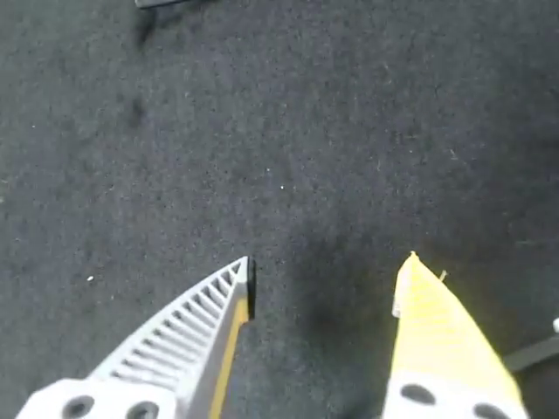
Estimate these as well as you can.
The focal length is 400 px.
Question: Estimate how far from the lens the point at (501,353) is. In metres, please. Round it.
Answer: approximately 0.13m

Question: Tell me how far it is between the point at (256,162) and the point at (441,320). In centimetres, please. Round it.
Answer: approximately 9cm

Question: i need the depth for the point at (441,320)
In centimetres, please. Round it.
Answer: approximately 10cm

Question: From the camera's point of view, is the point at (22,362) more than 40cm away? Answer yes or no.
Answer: no

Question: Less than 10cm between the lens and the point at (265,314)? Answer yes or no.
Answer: no

